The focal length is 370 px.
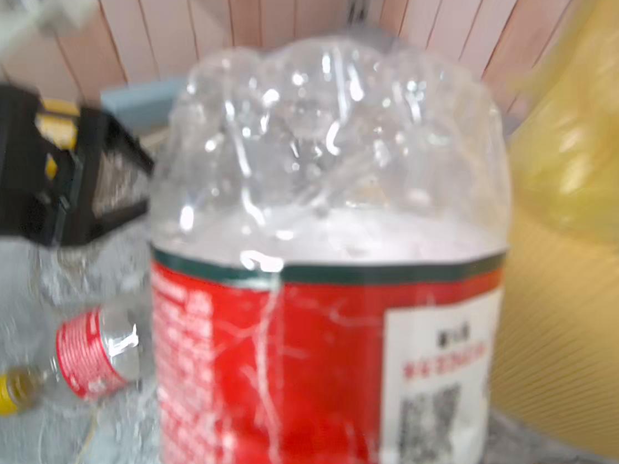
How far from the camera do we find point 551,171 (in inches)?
6.70

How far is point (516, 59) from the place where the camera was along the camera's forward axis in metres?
0.544

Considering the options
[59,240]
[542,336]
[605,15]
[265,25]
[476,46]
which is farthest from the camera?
[265,25]

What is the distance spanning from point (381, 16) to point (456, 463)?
2.596 ft

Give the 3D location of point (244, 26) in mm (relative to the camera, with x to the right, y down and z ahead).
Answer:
(-110, -329, 639)

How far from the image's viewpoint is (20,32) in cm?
19.4

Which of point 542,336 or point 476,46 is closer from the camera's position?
point 542,336

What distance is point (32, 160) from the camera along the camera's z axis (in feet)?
0.564

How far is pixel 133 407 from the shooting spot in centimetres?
30.4

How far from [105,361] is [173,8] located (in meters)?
0.495

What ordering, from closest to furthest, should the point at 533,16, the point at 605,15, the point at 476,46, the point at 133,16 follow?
1. the point at 605,15
2. the point at 533,16
3. the point at 133,16
4. the point at 476,46

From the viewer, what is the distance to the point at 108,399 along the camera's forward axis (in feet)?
1.003

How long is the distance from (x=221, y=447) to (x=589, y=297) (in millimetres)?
197

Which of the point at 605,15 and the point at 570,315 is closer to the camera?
the point at 605,15

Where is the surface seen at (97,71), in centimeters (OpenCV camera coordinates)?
(-31.1, -22.2, 55.6)

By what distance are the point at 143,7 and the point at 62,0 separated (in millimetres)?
401

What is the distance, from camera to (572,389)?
23.0 centimetres

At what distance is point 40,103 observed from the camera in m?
0.173

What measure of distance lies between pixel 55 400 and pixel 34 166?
21.7 cm

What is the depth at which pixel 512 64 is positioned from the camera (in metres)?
0.550

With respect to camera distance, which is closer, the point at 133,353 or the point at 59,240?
the point at 59,240

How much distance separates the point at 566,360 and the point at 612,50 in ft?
0.525

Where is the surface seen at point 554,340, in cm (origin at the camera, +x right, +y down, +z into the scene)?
(14.2, 5.9, 21.1)
